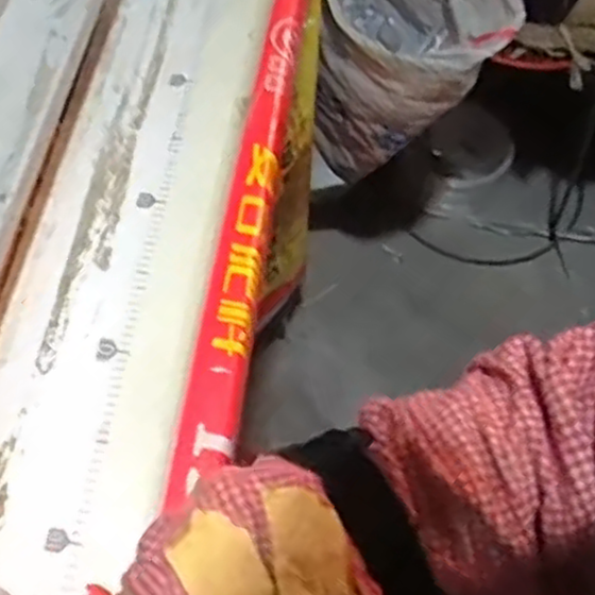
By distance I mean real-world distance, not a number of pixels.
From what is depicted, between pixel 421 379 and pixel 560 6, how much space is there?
58.2 cm

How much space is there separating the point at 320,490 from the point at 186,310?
0.555 feet

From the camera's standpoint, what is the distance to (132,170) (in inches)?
18.99

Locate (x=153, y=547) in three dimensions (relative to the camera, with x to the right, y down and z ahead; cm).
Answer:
(-5.3, 9.0, 28.9)

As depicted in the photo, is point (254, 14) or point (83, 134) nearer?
point (83, 134)

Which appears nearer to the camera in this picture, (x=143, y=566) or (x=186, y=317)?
(x=143, y=566)

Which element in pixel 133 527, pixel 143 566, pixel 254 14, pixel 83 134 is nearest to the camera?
pixel 143 566

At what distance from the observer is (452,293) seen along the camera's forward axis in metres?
1.36

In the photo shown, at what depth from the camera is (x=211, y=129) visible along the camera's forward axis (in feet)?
1.64

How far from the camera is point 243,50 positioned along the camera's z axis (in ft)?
1.75

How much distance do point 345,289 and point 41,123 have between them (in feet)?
2.73

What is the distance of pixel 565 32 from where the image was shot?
0.96 m

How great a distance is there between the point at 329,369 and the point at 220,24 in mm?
778

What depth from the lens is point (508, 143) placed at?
137.5 cm

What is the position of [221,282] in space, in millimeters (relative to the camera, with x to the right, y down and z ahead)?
(-44, -9, 446)

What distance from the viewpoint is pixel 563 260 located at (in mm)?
1371

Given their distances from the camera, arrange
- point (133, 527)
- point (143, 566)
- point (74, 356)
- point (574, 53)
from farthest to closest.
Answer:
point (574, 53) → point (74, 356) → point (133, 527) → point (143, 566)

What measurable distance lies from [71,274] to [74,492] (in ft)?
0.41

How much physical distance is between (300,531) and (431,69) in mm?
600

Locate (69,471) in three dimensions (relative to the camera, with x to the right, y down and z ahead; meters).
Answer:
(-0.117, 0.088, 0.398)

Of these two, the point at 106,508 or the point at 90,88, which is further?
the point at 90,88

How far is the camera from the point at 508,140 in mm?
1367

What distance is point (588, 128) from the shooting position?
124.0cm
